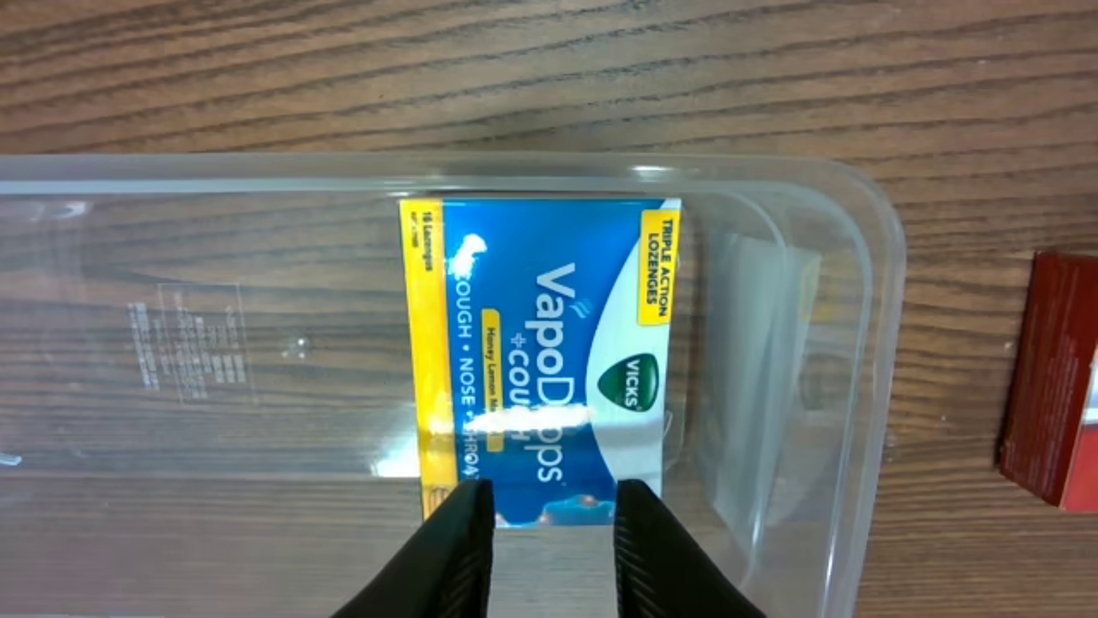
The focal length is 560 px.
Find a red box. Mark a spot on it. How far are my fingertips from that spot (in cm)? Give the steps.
Where the fingertips would meet: at (542, 511), depth: about 9.5 cm
Red box: at (1049, 378), depth: about 19.1 cm
Ahead = object depth - fingertip depth = 19.1 - 9.5 = 9.6 cm
Right of the fingertips: about 17.5 cm
Down from the fingertips: about -1.0 cm
Distance = sqrt(ahead^2 + right^2 + down^2) = sqrt(9.6^2 + 17.5^2 + (-1.0)^2) = 20.0 cm
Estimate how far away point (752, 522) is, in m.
0.224
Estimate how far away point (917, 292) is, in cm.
20.0
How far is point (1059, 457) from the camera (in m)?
0.188
